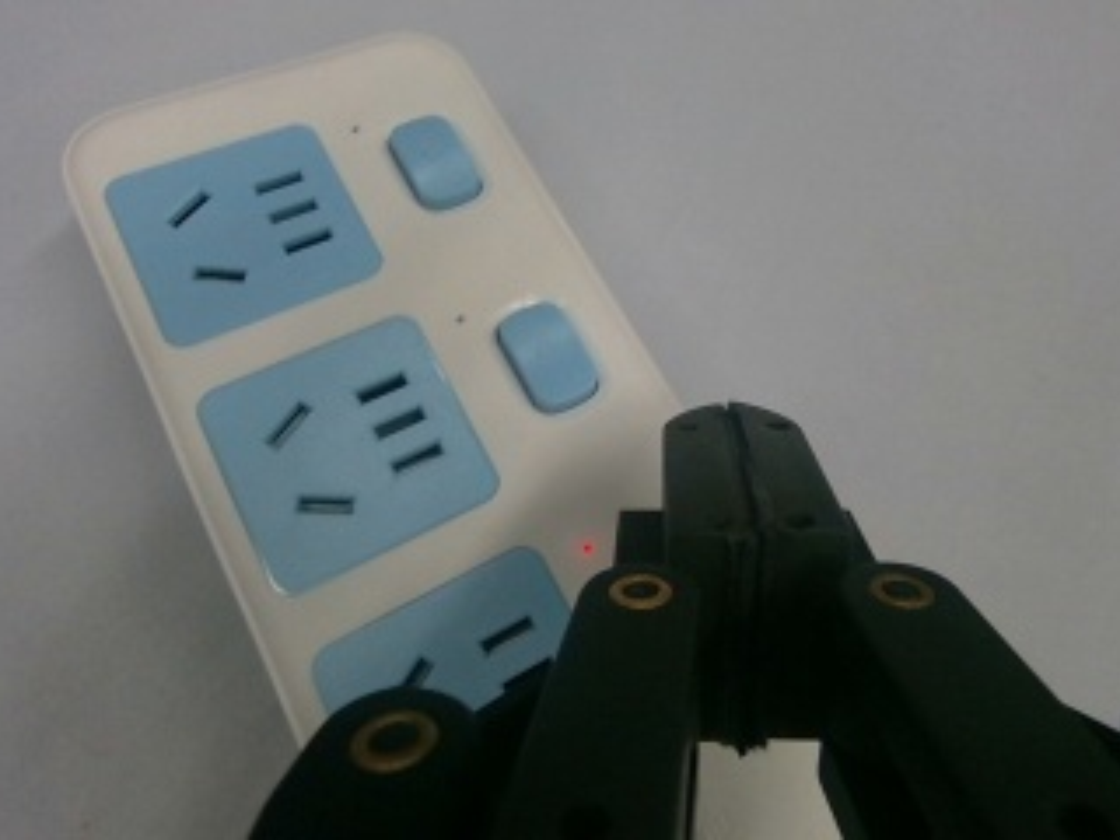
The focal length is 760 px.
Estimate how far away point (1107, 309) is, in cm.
18.3
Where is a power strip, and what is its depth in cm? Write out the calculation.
Position in the image: (411, 390)
Edges: (181, 456), (601, 282)
Span in the image = sqrt((601 - 181)**2 + (456 - 282)**2) = 455 px
True span ~ 6.9 cm
Distance from the camera = focal length * true span / span in the image = 760 * 6.9 / 455 = 11.5 cm
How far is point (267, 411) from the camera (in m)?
0.112
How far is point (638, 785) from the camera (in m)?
0.050
